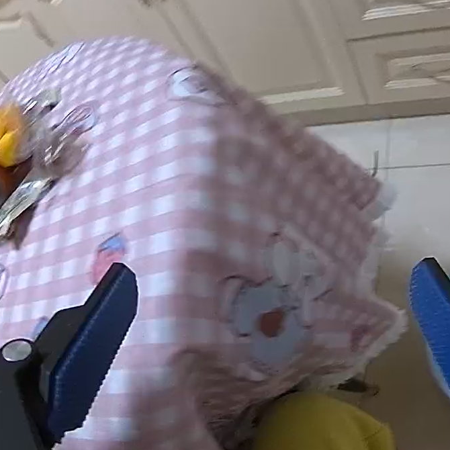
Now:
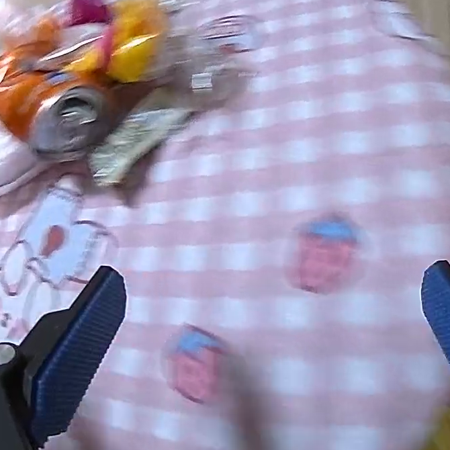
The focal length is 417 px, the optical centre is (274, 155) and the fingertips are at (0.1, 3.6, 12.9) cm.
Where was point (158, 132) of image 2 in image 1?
[31, 197]
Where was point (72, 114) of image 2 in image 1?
out of view
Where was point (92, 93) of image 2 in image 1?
out of view
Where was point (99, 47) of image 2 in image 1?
out of view
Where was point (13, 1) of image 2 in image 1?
out of view
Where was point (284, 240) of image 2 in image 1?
[89, 255]
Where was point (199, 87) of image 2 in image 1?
[47, 163]
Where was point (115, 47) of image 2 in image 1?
out of view
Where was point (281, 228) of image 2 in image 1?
[88, 247]
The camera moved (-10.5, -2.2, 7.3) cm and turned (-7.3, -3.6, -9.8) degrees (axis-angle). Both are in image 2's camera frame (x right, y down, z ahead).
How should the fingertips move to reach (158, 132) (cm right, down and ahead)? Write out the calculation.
Same point in image 1: (31, 197)
Lens distortion: too large to triangulate
Estimated depth ≈ 21.7 cm
Right of the camera ≈ -6.2 cm
Down from the camera ≈ -1.2 cm
Offset = (right, down, depth) − fingertips = (-6.2, -1.2, 21.7) − (0.1, 3.6, 12.9) = (-6.3, -4.8, 8.8) cm
If I closed now, would that point be between the fingertips? no
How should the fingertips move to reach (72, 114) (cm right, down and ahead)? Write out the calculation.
Same point in image 1: out of view, so can't triangulate
Estimated depth ≈ 20.2 cm
Right of the camera ≈ -10.7 cm
Down from the camera ≈ -2.2 cm
Offset = (right, down, depth) − fingertips = (-10.7, -2.2, 20.2) − (0.1, 3.6, 12.9) = (-10.8, -5.8, 7.3) cm
If I closed now, would that point be between the fingertips? no
